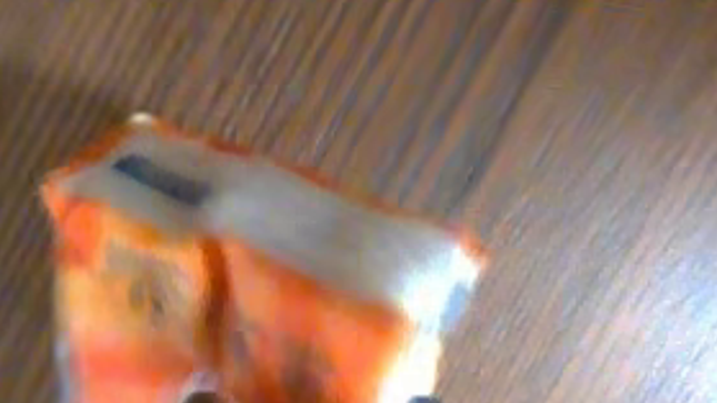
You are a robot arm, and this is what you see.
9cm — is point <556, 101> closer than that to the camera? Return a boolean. False
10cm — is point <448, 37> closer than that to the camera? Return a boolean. False
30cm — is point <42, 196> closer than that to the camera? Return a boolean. True
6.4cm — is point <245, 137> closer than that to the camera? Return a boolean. False
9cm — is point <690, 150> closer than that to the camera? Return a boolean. False
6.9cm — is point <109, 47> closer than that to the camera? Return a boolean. False
